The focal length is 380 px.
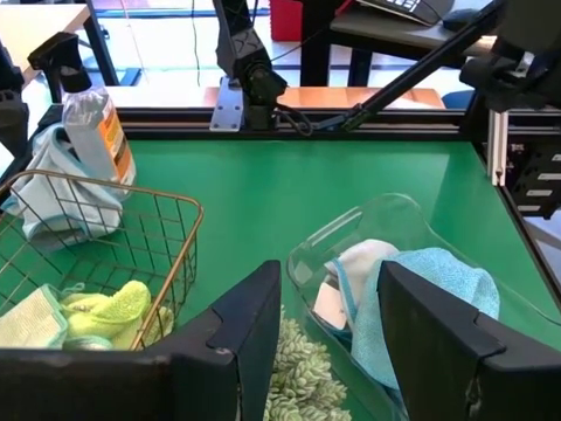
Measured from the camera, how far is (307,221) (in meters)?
0.530

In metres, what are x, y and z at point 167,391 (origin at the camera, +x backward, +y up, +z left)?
(-0.036, -0.017, 0.011)

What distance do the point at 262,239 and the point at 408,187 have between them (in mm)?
242

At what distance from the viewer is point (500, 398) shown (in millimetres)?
52

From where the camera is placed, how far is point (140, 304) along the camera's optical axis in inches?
14.12

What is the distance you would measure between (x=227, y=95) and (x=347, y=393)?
54.5 cm

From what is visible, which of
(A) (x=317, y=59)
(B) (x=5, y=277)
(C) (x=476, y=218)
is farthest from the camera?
(A) (x=317, y=59)

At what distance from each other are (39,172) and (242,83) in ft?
1.000

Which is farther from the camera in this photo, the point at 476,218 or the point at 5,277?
the point at 476,218

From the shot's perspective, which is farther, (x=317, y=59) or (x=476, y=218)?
(x=317, y=59)

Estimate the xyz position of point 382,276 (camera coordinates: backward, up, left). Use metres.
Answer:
(-0.100, -0.018, -0.027)

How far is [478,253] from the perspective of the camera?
49.4cm

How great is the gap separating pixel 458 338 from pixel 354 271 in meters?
0.322

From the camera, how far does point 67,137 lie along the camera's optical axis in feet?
1.506

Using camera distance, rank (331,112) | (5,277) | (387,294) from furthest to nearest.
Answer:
(331,112) → (5,277) → (387,294)

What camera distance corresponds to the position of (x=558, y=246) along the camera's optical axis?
1.412 meters

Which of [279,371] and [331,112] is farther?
[331,112]

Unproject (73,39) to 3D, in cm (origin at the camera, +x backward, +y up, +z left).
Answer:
(-42.0, 19.0, 23.0)

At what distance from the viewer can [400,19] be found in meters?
0.834

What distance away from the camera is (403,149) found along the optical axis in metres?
0.637

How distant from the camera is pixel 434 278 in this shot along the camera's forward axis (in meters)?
0.299

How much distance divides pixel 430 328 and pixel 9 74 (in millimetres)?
482

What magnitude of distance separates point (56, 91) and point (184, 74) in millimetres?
2024
